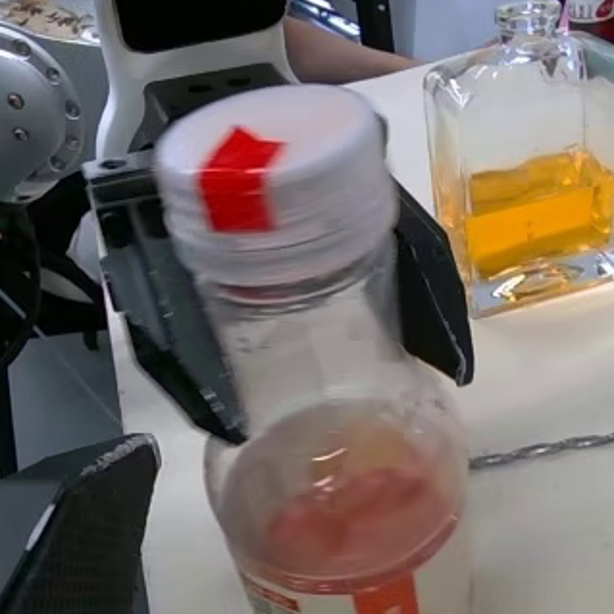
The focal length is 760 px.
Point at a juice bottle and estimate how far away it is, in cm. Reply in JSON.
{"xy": [339, 499], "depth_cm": 15.7}
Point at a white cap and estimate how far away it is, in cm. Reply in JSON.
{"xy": [276, 185], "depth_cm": 11.1}
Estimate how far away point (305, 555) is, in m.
0.162
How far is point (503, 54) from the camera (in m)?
0.349
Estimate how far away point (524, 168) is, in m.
0.362
